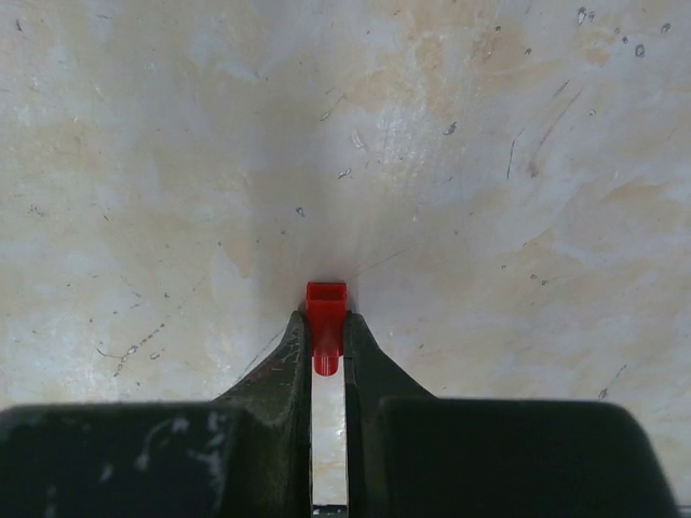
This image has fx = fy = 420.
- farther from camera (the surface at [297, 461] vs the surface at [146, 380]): the surface at [146, 380]
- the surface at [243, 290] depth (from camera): 142 mm
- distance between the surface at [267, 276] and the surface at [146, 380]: 66 mm
